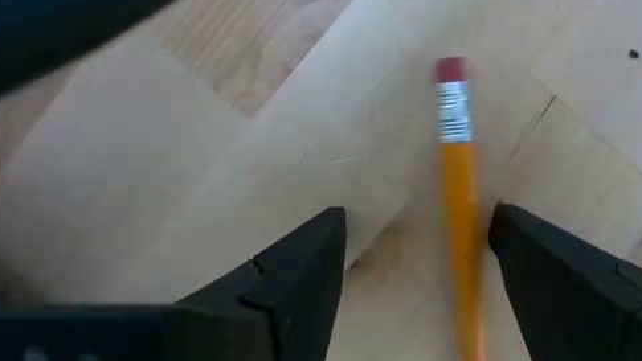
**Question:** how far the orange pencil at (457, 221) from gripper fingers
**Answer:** 0.9 centimetres

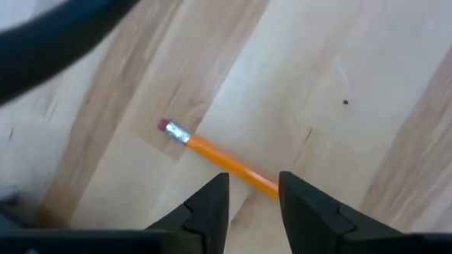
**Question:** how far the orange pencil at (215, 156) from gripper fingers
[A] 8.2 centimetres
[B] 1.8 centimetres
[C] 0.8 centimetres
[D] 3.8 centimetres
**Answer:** D

